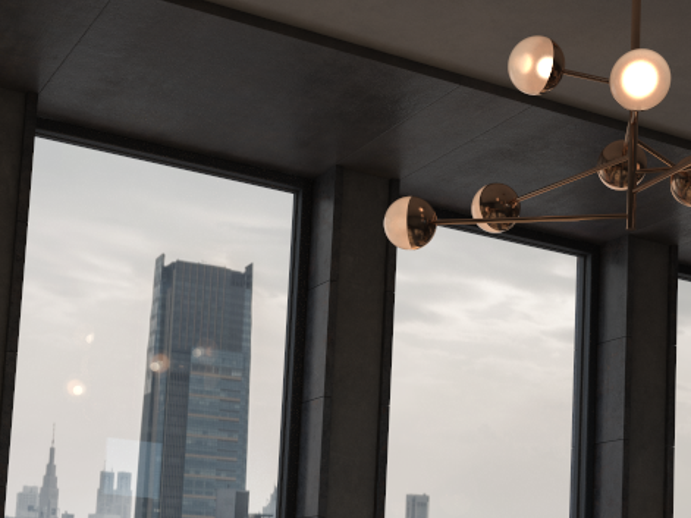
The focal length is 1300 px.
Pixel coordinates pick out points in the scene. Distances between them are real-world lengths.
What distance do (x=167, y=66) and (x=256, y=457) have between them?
1980 mm

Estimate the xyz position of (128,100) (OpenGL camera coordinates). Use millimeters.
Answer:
(-994, 711, -6142)

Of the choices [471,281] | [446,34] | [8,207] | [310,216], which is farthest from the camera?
[471,281]

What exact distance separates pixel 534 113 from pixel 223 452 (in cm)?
221

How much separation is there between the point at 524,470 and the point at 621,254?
1393 millimetres

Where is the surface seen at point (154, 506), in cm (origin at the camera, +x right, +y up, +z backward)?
(-93, -120, -621)

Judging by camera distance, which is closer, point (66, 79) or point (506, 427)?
point (66, 79)

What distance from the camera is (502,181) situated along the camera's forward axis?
272 inches

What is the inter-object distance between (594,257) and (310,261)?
6.27 ft

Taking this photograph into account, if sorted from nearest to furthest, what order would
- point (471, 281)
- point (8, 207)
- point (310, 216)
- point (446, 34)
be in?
1. point (446, 34)
2. point (8, 207)
3. point (310, 216)
4. point (471, 281)

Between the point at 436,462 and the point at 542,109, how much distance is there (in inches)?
81.7

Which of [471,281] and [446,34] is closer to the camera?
[446,34]

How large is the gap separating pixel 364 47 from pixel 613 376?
9.30 feet

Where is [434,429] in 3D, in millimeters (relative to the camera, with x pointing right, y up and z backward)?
(492, -927, -7063)

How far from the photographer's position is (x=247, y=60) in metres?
5.67

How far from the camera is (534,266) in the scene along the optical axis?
763 centimetres

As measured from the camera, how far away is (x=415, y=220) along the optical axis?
4.66 metres

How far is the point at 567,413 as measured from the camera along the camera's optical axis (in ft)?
24.6

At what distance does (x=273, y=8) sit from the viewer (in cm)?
532

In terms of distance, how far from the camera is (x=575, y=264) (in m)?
7.78

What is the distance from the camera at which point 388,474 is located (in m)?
6.86

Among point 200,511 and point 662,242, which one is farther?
point 662,242

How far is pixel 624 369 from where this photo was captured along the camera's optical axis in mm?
7406
